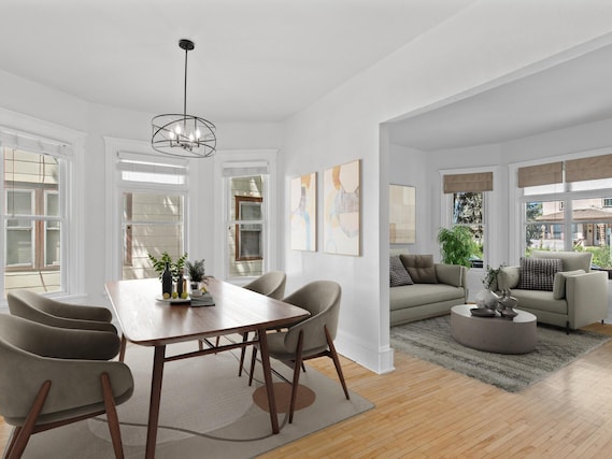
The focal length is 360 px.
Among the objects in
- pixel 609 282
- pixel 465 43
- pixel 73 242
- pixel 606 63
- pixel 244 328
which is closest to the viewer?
pixel 244 328

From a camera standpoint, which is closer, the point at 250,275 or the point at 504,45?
the point at 504,45

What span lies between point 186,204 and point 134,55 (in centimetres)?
219

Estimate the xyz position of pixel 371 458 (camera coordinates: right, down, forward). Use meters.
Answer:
(0.37, 1.31, 2.05)

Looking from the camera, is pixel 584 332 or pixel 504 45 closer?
pixel 504 45

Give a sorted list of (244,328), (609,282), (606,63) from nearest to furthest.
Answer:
(244,328)
(606,63)
(609,282)

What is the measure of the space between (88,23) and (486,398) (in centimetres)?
412

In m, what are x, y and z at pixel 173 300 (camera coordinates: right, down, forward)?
(-0.98, 0.52, 2.63)

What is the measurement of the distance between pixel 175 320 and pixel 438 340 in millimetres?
3117

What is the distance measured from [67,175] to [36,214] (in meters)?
0.56

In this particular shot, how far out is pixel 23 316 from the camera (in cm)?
247

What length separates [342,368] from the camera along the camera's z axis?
3.38 m

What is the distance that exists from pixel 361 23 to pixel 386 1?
287mm

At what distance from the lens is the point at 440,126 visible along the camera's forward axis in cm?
515

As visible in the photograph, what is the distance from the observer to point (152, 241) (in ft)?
15.8

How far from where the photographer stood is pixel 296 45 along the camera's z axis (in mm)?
2974

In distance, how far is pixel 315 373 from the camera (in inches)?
126

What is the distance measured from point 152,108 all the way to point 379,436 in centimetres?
435

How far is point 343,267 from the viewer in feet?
12.4

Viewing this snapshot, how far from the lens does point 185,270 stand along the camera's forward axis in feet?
11.0

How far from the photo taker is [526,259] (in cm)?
518

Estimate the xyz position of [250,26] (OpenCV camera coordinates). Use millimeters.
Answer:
(-422, -1528, 2682)

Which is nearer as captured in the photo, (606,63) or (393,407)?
(393,407)
